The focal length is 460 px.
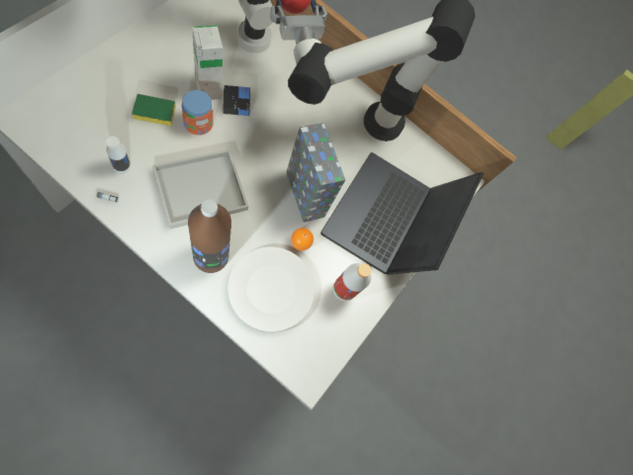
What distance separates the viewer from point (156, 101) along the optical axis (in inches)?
49.24

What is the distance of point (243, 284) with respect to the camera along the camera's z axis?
1.15m

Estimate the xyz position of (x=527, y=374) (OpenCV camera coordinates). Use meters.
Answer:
(0.856, 0.555, 1.872)

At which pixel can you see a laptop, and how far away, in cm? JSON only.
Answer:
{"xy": [399, 218], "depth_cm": 129.4}

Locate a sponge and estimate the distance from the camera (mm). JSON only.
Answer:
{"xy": [153, 110], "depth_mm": 1240}

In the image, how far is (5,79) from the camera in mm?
1137

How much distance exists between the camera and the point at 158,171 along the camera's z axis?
120.9 cm

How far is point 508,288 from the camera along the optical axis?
1.99 m

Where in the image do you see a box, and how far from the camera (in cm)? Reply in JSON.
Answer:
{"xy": [208, 60], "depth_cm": 116.7}

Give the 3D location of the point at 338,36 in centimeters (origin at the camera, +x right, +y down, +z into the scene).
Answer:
(6.7, -60.2, 138.1)

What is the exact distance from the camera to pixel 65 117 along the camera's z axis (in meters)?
1.21

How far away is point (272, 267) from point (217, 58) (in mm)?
547

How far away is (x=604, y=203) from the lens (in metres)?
2.26

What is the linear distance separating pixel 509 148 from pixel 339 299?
59.46 inches

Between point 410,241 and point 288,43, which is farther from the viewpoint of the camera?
point 288,43

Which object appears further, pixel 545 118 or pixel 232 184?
pixel 545 118

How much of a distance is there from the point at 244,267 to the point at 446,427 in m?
1.09

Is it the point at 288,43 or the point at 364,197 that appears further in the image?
the point at 288,43

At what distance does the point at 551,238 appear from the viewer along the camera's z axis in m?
2.12

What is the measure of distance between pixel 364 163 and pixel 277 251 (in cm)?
37.6
